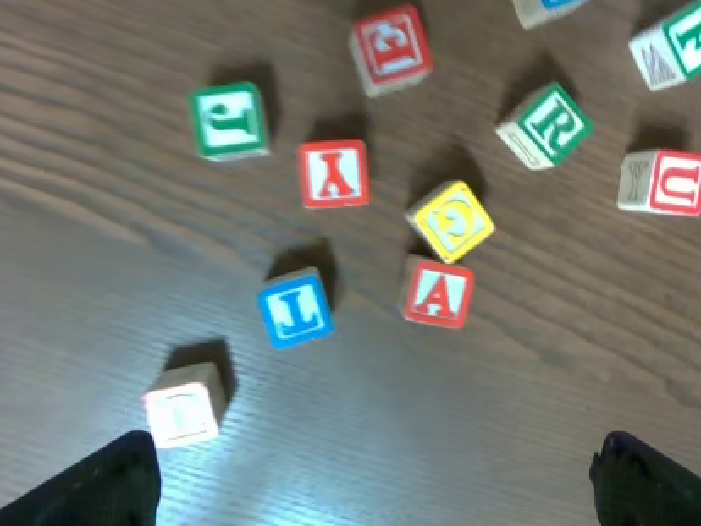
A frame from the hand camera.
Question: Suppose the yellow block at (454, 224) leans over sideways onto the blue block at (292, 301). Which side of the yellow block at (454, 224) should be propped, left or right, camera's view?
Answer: Left

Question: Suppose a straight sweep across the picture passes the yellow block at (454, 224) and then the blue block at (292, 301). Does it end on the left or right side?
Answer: Left

